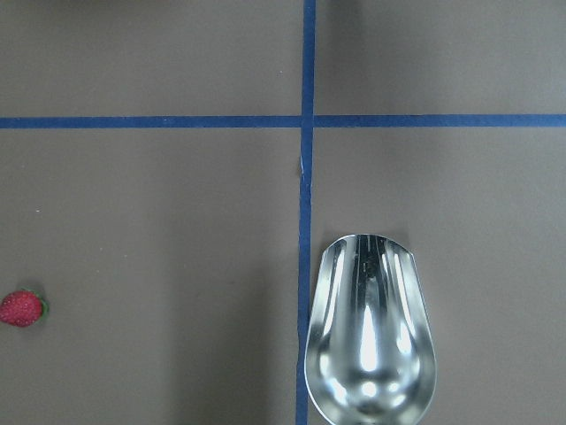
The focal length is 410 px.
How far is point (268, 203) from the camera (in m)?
0.347
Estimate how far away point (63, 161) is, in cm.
36.5
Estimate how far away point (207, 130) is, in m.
0.351
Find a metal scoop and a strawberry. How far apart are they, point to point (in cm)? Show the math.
Metal scoop: pixel (370, 331), depth ≈ 31.7 cm
Strawberry: pixel (22, 308), depth ≈ 34.5 cm
Difference across the image ≈ 28.8 cm
Depth difference = 34.5 - 31.7 = 2.8 cm
Total distance = √(difference across the image² + depth difference²) = √(28.8² + 2.8²) = 28.9 cm
